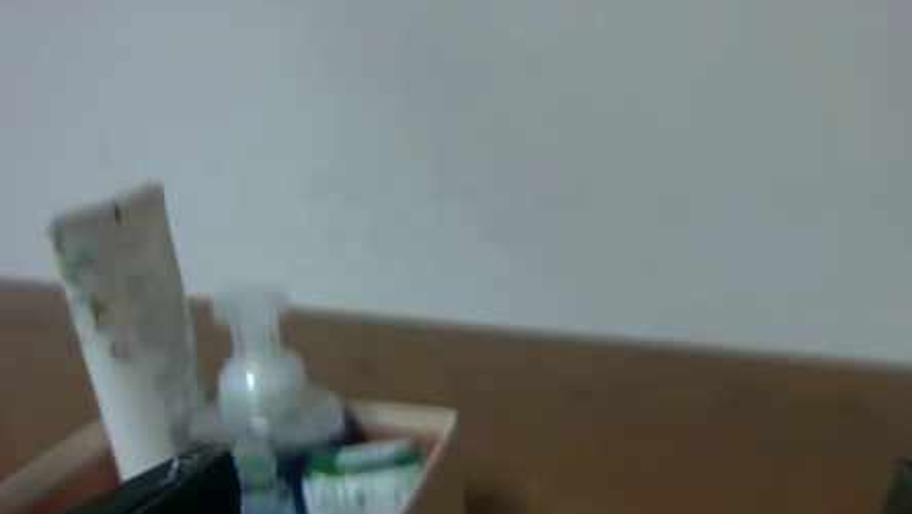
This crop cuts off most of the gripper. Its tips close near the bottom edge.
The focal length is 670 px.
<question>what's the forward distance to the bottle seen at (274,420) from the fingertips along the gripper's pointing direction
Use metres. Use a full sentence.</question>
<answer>Along the tool axis, the bottle seen at (274,420) sits beyond the tool tip by 0.192m.</answer>
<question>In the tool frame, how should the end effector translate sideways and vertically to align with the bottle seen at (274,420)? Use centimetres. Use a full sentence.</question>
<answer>To line the gripper up with the bottle seen at (274,420) in its own frame, it should move 13.8cm to the left and 13.4cm down.</answer>
